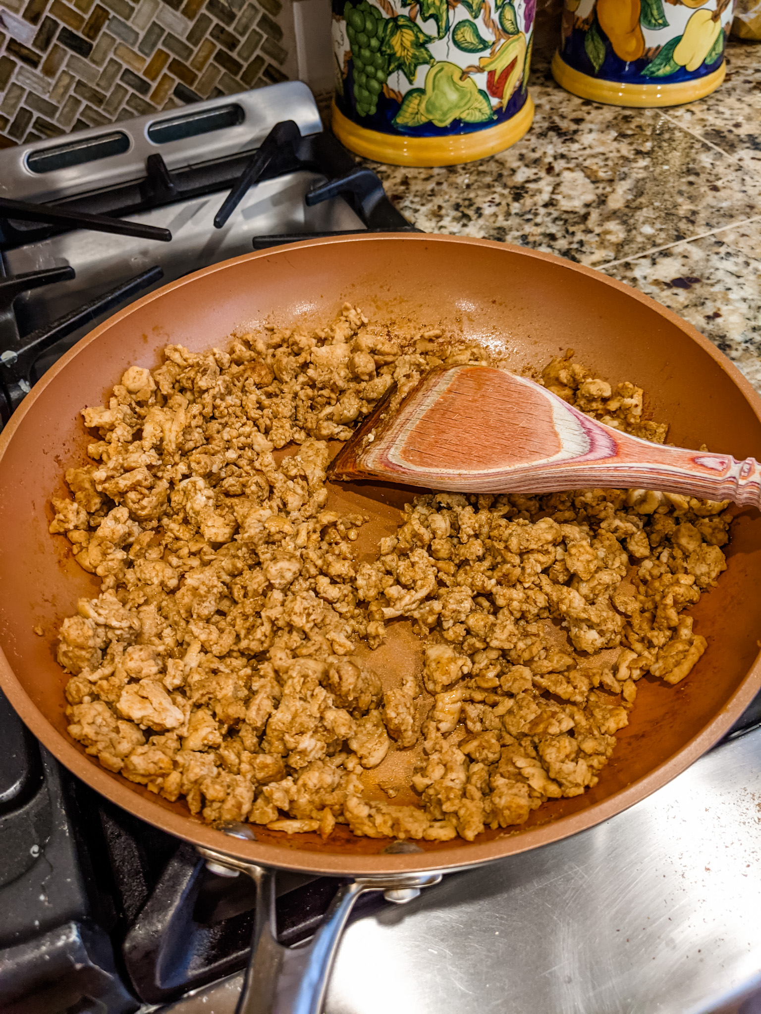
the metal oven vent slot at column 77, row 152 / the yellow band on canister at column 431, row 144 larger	yellow band on canister
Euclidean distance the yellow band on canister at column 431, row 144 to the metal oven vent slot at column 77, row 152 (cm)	28
